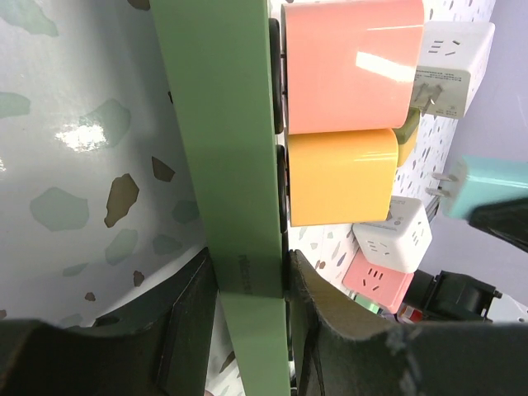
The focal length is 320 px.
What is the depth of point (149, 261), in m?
0.140
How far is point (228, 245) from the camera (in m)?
0.122
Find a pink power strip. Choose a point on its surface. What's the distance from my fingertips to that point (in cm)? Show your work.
Where the fingertips would meet: pixel (251, 253), depth ≈ 14.8 cm
Pink power strip: pixel (384, 285), depth ≈ 35.2 cm
Forward = object depth - fingertip depth = 35.2 - 14.8 = 20.4 cm
Right of the fingertips ≈ 13.4 cm
Down from the fingertips ≈ 6.8 cm
Total distance = √(forward² + right² + down²) = √(20.4² + 13.4² + 6.8²) = 25.3 cm
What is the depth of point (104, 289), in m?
0.126
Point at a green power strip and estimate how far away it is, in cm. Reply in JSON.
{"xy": [213, 40], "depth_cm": 8.3}
